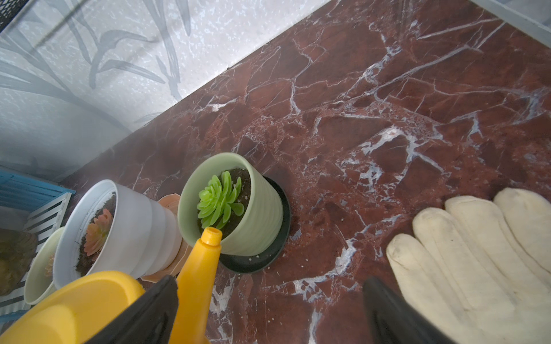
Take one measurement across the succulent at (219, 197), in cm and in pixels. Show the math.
Real size ≈ 5.5 cm
Edges: (217, 176), (222, 227)
Size in the image = √((222 − 217)² + (227 − 176)²) = 51 px
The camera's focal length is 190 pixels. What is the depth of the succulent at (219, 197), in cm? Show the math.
Distance from the camera = focal length × real size / size in the image = 190 × 5.5 / 51 = 20.5 cm
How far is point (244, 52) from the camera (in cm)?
48.9
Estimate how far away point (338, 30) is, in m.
0.364
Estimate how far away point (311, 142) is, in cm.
29.6
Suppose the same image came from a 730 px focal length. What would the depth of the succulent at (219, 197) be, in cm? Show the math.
Distance from the camera = focal length × real size / size in the image = 730 × 5.5 / 51 = 78.7 cm
